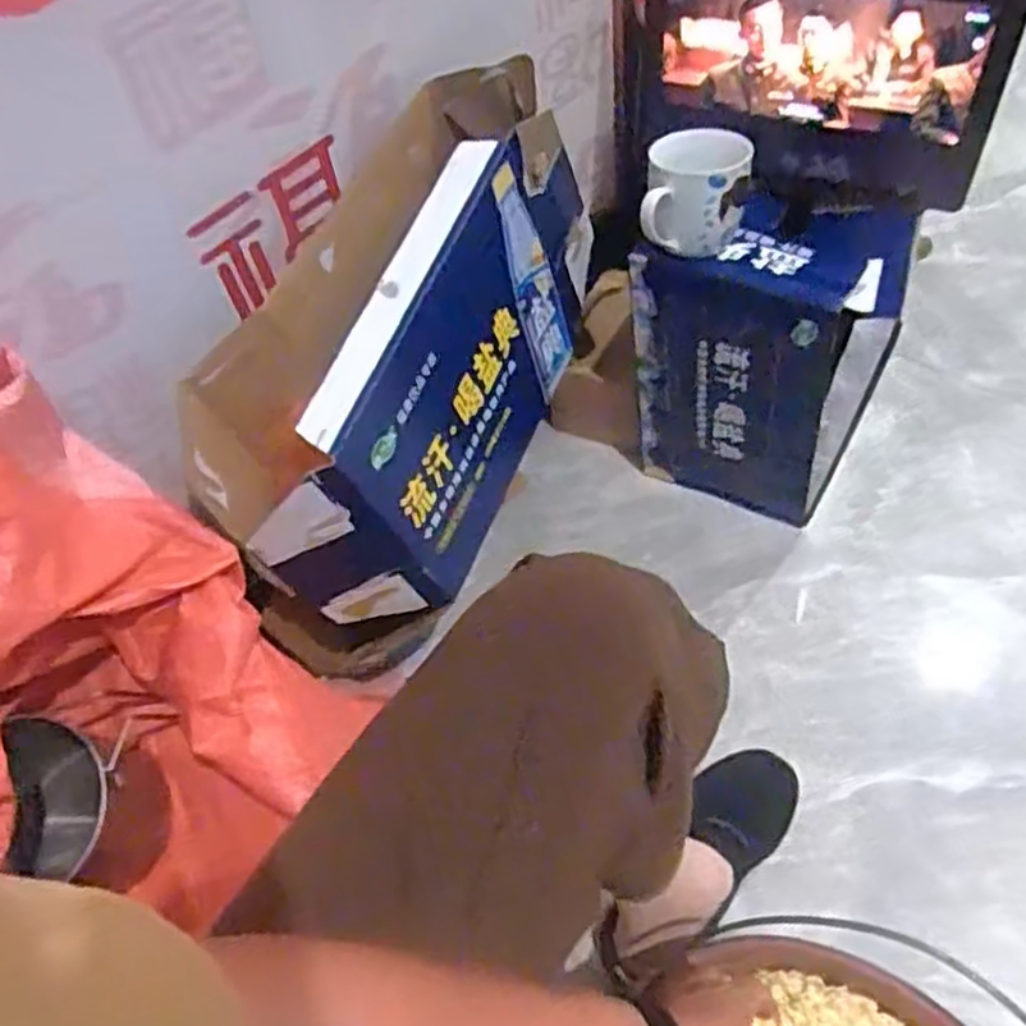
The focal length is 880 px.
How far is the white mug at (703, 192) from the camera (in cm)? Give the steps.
Endpoints: (696, 128), (696, 257)
Real span: about 11.1 cm
Apparent span = 257 - 128 = 129 px
Depth = focal length * real span / apparent span = 880 * 11.1 / 129 = 75.7 cm
